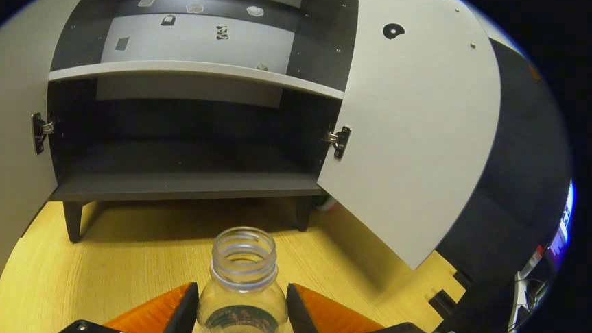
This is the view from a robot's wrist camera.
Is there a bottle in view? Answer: Yes
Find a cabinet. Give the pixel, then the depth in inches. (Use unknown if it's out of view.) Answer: (191, 183), 10.7 inches
